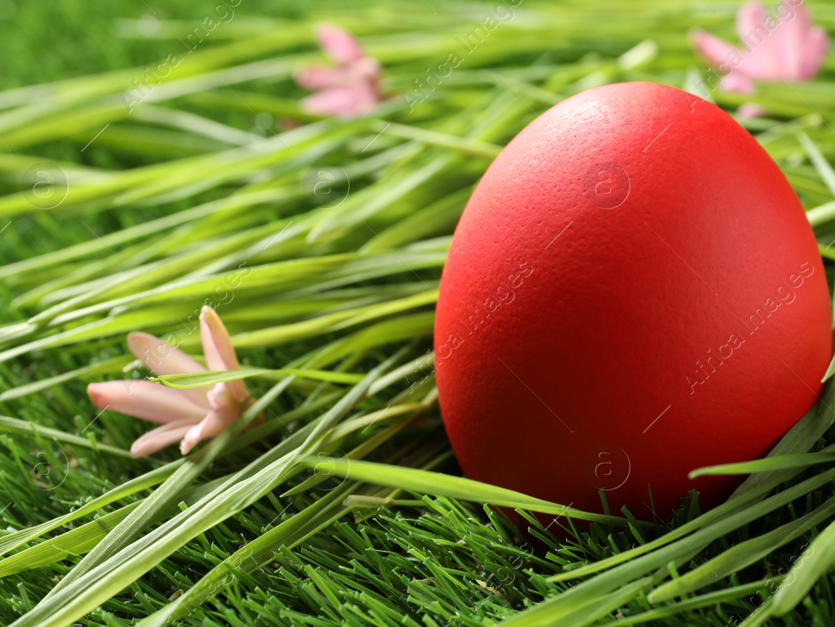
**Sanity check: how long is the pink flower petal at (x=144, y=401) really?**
0.015 metres.

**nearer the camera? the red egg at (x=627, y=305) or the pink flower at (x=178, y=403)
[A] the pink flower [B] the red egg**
[B] the red egg

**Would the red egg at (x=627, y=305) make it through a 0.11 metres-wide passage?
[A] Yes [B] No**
[A] Yes

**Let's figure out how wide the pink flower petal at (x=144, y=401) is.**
0.005 metres.

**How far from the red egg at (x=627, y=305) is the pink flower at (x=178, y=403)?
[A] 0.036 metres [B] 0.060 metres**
[B] 0.060 metres

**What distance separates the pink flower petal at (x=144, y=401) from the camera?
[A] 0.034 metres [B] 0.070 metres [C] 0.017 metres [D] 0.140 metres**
[D] 0.140 metres

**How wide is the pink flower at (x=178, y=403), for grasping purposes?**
0.018 metres.

